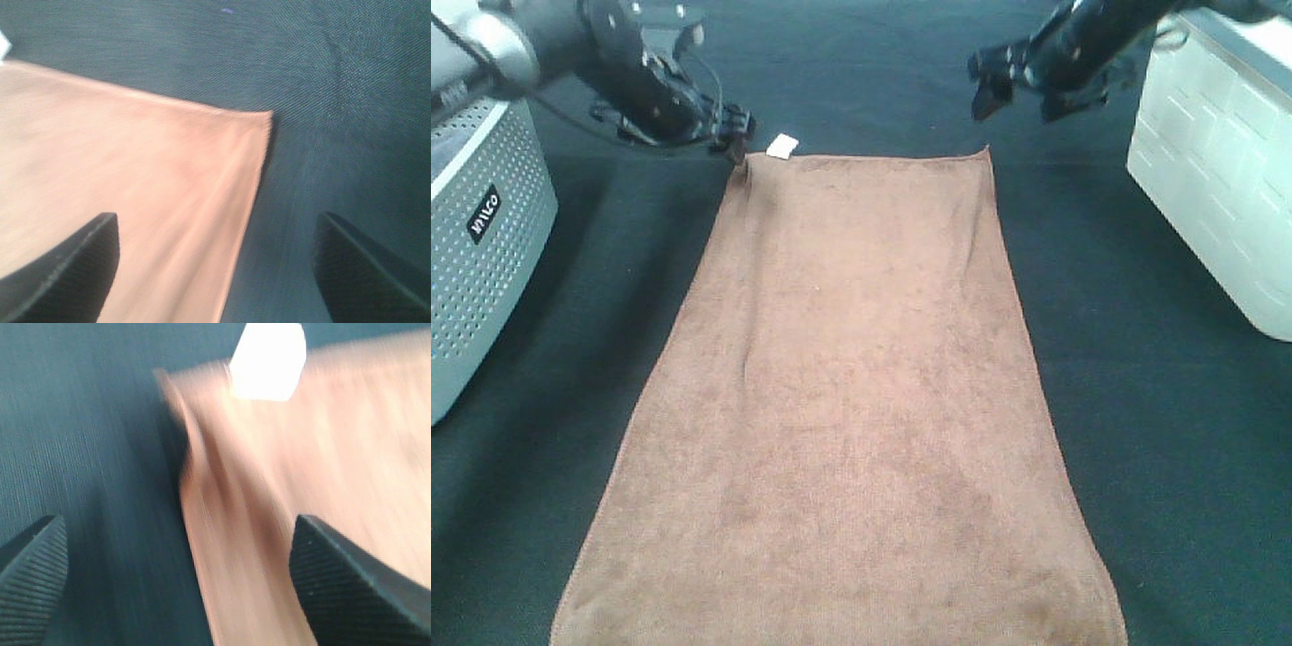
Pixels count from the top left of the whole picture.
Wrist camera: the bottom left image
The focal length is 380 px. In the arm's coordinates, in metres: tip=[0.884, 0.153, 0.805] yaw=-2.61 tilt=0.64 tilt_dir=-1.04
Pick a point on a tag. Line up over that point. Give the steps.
Tag: at (267, 355)
Going straight down, the gripper lands at: (175, 546)
Error right in the image ≈ 0.049 m
Error up in the image ≈ 0.106 m
Image right, in the arm's axes = (cos(yaw), sin(yaw)) = (cos(-2.61), sin(-2.61)) = (-0.862, -0.507)
Image up, in the arm's axes = (-sin(yaw), cos(yaw)) = (0.507, -0.862)
Move = error right × image right + error up × image up = 0.049 × (-0.862, -0.507) + 0.106 × (0.507, -0.862) = (0.012, -0.116) m
Target = tip + move = (0.884, 0.153) + (0.012, -0.116) = (0.896, 0.037) m
Distance to move = √(0.012² + (-0.116)²) = 0.117 m
Lined up before the move (within 0.02 m)? 0.117 ≥ 0.02, so no
